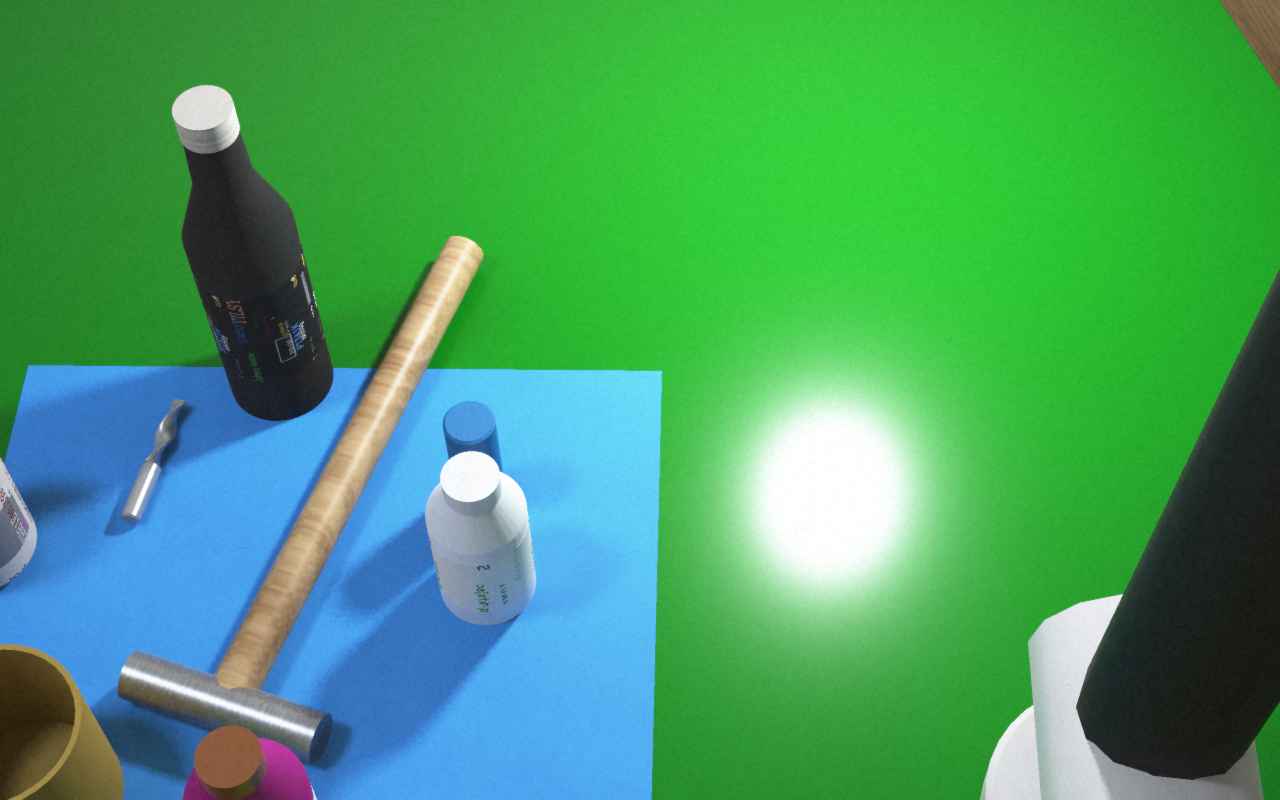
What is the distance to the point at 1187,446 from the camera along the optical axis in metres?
1.118

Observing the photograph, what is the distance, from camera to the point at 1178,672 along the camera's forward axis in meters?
0.782

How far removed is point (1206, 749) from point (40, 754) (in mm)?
583

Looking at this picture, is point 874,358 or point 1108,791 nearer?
point 1108,791

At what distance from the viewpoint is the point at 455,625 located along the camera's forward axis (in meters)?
1.062

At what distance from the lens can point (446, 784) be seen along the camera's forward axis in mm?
1010

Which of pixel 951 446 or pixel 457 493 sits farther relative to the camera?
pixel 951 446

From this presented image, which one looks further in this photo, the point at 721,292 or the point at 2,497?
the point at 721,292

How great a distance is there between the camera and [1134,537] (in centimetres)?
108.5

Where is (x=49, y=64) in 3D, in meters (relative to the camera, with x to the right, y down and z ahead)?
(-0.392, -0.223, 1.308)

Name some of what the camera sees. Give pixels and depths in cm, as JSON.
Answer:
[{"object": "hammer", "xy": [309, 544], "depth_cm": 106.4}]

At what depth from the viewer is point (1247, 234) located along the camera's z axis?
120.5 centimetres

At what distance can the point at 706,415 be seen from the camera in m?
1.137

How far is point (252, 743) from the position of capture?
87.3 cm

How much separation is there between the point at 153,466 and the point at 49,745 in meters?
0.171

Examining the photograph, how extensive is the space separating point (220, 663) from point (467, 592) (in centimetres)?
13.4

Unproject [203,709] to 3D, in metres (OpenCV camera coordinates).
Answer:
(-0.224, 0.159, 1.012)

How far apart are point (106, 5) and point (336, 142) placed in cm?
21.1
